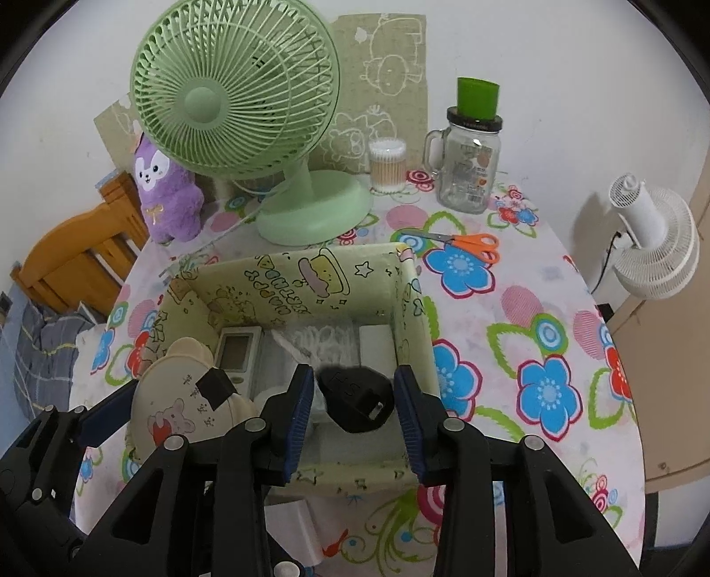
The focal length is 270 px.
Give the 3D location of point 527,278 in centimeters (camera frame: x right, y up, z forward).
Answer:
(20.6, 3.0, 27.5)

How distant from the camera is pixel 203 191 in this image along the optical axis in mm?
438

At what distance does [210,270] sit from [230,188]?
33.2 centimetres

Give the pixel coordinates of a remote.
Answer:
(237, 352)

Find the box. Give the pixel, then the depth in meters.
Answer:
(337, 275), 0.204 meters

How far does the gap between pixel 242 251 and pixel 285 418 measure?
1.058 ft

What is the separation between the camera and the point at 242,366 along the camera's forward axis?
223mm

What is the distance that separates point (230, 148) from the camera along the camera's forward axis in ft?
0.652

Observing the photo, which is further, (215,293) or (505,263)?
(505,263)

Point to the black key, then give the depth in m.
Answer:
[357, 392], 0.116 m

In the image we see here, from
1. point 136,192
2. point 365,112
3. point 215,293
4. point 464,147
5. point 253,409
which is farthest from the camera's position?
point 136,192

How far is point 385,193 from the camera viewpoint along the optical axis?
1.293ft

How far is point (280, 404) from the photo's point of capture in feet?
0.295

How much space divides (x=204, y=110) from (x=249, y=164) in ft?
0.253

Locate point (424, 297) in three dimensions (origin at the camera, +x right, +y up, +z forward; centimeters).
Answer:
(7.4, 0.7, 27.6)

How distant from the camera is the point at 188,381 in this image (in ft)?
0.378

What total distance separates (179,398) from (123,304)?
1.203 ft

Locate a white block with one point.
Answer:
[377, 346]

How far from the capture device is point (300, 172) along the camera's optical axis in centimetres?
32.5

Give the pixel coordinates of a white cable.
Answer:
(326, 339)

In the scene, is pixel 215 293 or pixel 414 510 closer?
pixel 414 510

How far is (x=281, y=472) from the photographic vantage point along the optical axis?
0.064m
